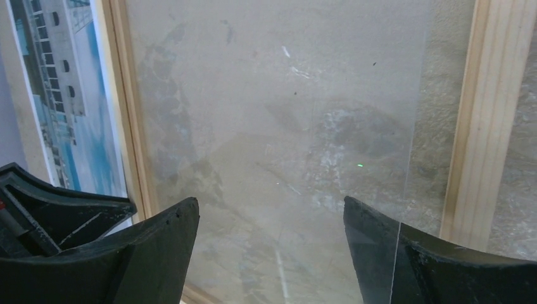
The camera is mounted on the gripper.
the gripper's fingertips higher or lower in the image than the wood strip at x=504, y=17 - lower
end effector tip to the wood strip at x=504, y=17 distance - 139 mm
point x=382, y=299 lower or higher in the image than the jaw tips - lower
